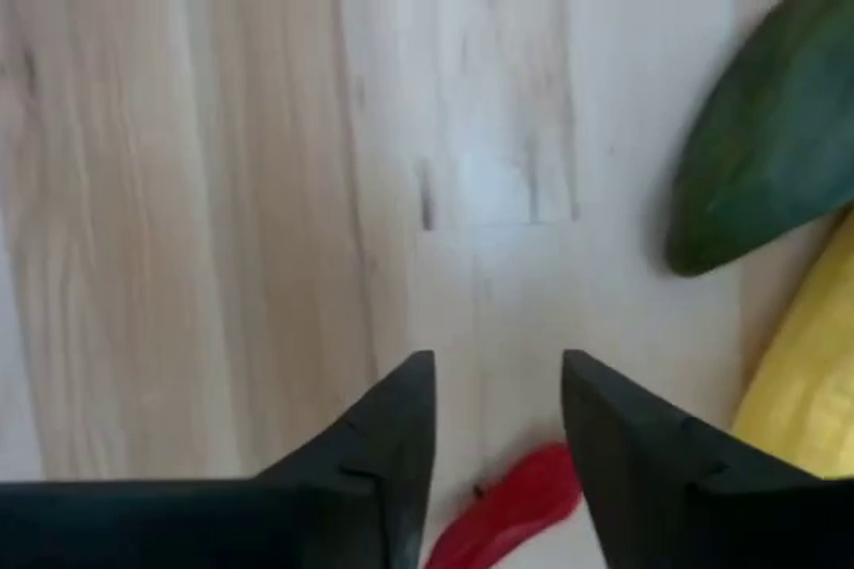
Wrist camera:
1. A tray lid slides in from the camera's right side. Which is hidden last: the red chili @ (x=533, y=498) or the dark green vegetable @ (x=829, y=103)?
The red chili.
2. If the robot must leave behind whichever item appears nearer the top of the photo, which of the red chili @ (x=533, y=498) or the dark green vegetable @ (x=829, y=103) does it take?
The red chili.
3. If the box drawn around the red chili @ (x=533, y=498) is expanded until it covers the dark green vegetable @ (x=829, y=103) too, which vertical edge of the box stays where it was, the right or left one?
Left.
